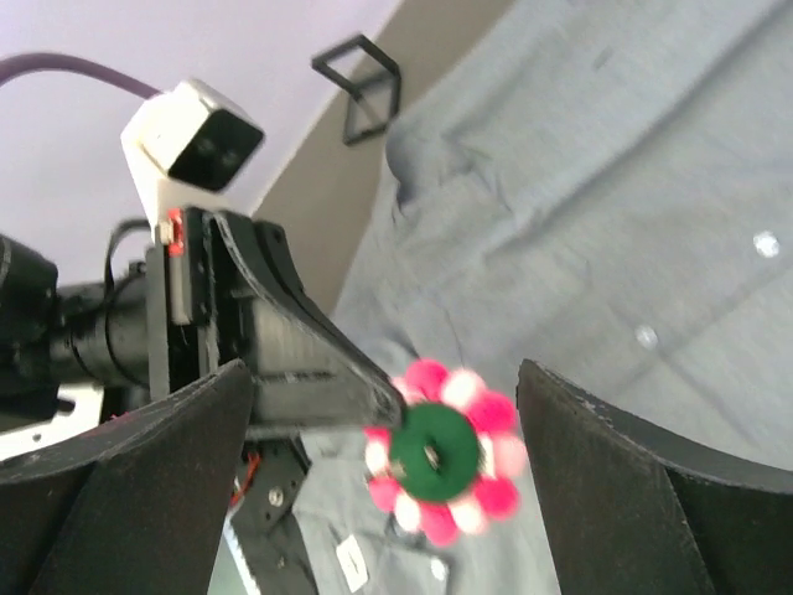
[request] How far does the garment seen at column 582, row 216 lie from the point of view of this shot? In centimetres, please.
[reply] 36.5cm, roughly.
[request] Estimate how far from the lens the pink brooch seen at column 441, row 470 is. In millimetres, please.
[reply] About 189mm.
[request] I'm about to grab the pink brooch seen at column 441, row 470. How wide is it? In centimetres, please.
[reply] 5.3cm
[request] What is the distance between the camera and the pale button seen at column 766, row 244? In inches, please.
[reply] It's 11.5in away.
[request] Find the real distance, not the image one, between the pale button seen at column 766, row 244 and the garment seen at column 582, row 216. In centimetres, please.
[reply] Roughly 11.6cm in a straight line.
